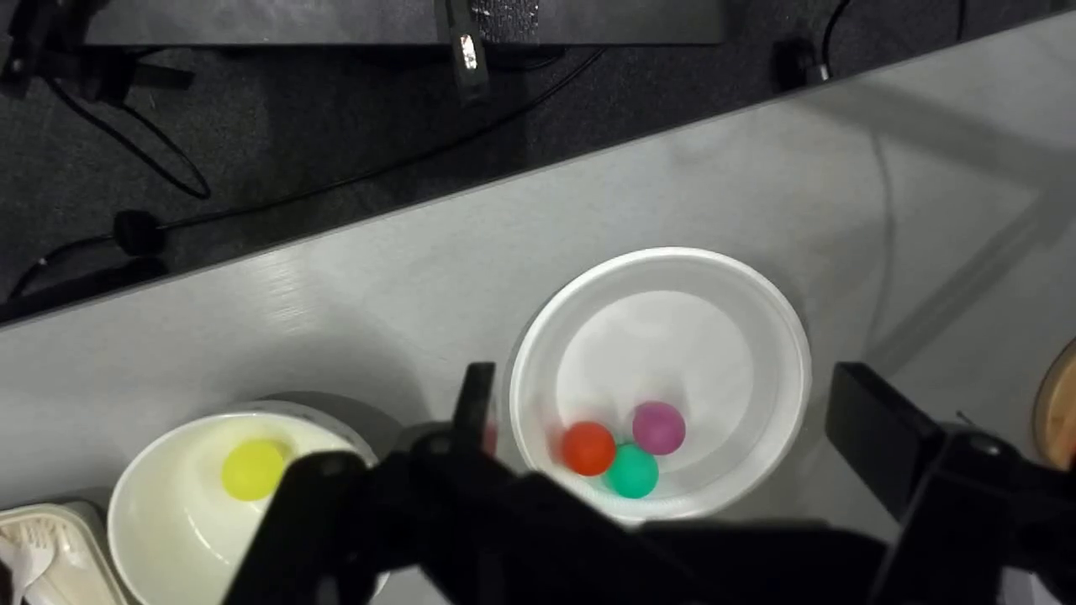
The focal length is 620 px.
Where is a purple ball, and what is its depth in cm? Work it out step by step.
Pixel: (660, 428)
Edges: (632, 428), (685, 428)
Size in pixels = 685 − 632 = 53 px
Actual size ≈ 3.8 cm
Depth = focal length × actual size / size in pixels = 620 × 3.8 / 53 = 44.5 cm
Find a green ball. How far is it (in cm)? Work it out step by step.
Pixel: (633, 470)
Edges: (621, 496), (644, 452)
Size in pixels = √((644 − 621)² + (496 − 452)²) = 50 px
Actual size ≈ 3.7 cm
Depth = focal length × actual size / size in pixels = 620 × 3.7 / 50 = 45.9 cm
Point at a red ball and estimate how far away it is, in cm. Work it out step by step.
Pixel: (588, 447)
Edges: (558, 449), (616, 449)
Size in pixels = 616 − 558 = 58 px
Actual size ≈ 4.3 cm
Depth = focal length × actual size / size in pixels = 620 × 4.3 / 58 = 46.0 cm
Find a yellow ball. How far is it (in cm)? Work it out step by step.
Pixel: (254, 469)
Edges: (239, 499), (264, 438)
Size in pixels = √((264 − 239)² + (499 − 438)²) = 66 px
Actual size ≈ 4.3 cm
Depth = focal length × actual size / size in pixels = 620 × 4.3 / 66 = 40.4 cm
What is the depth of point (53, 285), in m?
1.21
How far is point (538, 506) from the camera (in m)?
0.09
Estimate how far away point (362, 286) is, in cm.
43.4
